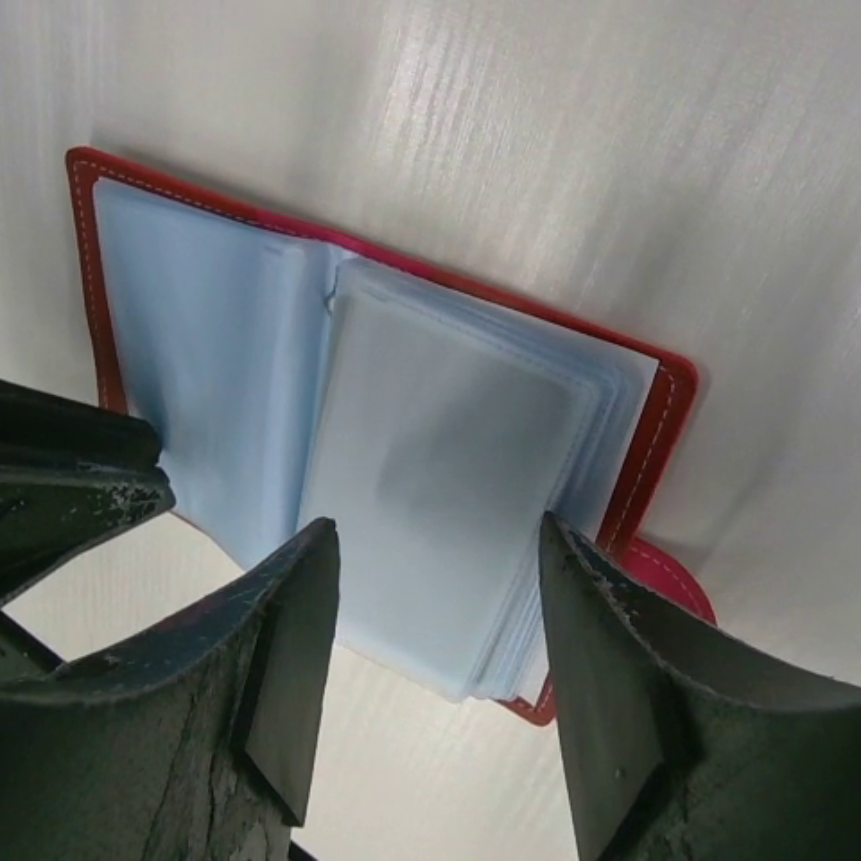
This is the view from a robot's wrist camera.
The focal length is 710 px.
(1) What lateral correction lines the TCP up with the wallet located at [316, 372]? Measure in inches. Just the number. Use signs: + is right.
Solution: -1.2
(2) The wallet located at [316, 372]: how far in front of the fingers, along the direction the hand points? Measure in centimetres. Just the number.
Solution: 3.8
